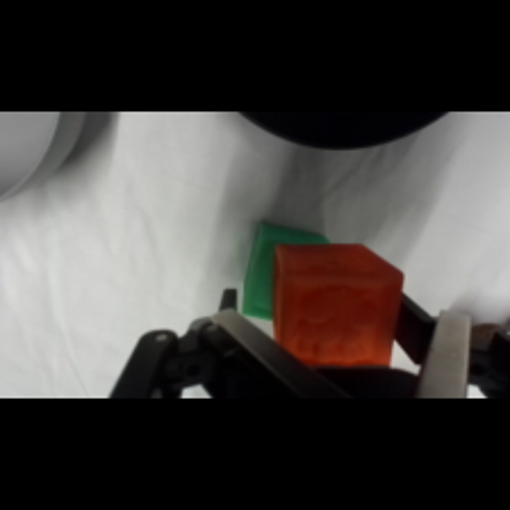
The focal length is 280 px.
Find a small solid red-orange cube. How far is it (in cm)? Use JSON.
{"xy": [338, 306], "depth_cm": 12.1}
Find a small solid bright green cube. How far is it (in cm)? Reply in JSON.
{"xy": [258, 281], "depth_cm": 18.4}
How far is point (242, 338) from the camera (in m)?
0.095
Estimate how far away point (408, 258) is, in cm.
22.6
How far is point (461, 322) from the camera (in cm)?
10.3
